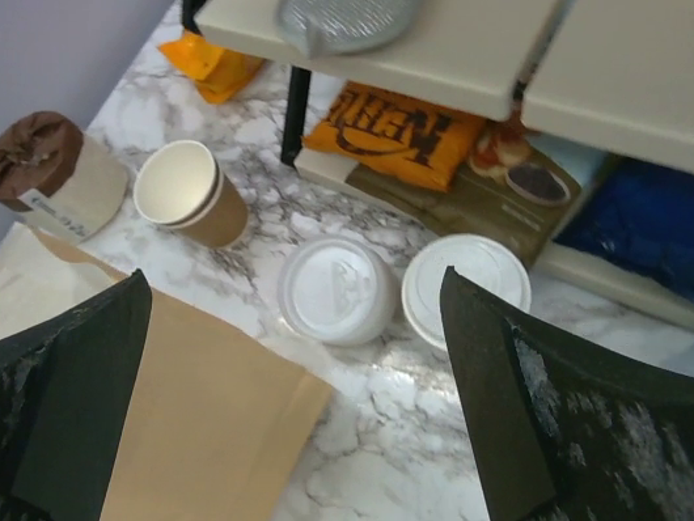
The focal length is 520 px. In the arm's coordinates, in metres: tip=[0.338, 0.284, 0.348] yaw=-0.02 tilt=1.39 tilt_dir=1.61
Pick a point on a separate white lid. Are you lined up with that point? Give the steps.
Separate white lid: at (329, 284)
Spot straight below the gripper: (433, 429)
Gap right in the picture ≈ -0.070 m
Gap up in the picture ≈ 0.118 m
Picture right, in the arm's axes = (cos(yaw), sin(yaw)) = (cos(-0.02), sin(-0.02)) = (1.000, -0.020)
Picture up, in the arm's axes = (-sin(yaw), cos(yaw)) = (0.020, 1.000)
Move = gap right × picture right + gap up × picture up = -0.070 × (1.000, -0.020) + 0.118 × (0.020, 1.000) = (-0.068, 0.119) m
Target = tip + move = (0.338, 0.284) + (-0.068, 0.119) = (0.270, 0.403) m
Distance to move = √((-0.068)² + 0.119²) = 0.137 m
Lined up (within 0.02 m)? 0.137 ≥ 0.02, so no
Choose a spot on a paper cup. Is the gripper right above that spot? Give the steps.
Paper cup: at (183, 193)
Spot straight below the gripper: (433, 429)
Gap right in the picture ≈ -0.191 m
Gap up in the picture ≈ 0.201 m
Picture right, in the arm's axes = (cos(yaw), sin(yaw)) = (cos(-0.02), sin(-0.02)) = (1.000, -0.020)
Picture up, in the arm's axes = (-sin(yaw), cos(yaw)) = (0.020, 1.000)
Move = gap right × picture right + gap up × picture up = -0.191 × (1.000, -0.020) + 0.201 × (0.020, 1.000) = (-0.187, 0.205) m
Target = tip + move = (0.338, 0.284) + (-0.187, 0.205) = (0.151, 0.489) m
Distance to move = √((-0.187)² + 0.205²) = 0.277 m
Lined up (within 0.02 m)? 0.277 ≥ 0.02, so no
